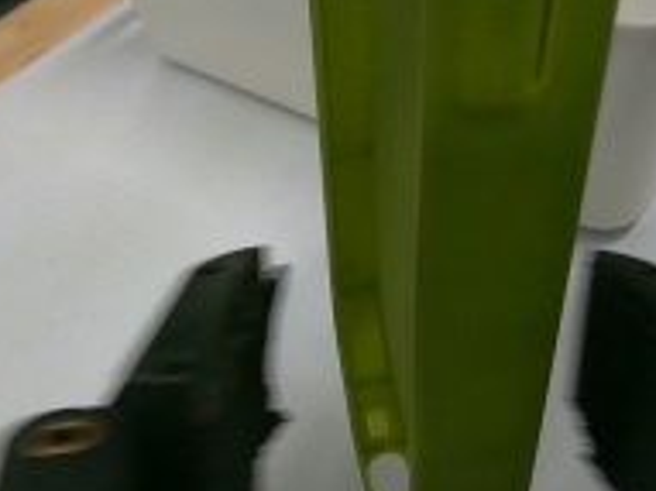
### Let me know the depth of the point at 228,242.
12 in

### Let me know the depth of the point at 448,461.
3 in

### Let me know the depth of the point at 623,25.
8 in

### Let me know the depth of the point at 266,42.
13 in

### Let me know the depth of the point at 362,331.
6 in

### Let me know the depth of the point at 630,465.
3 in

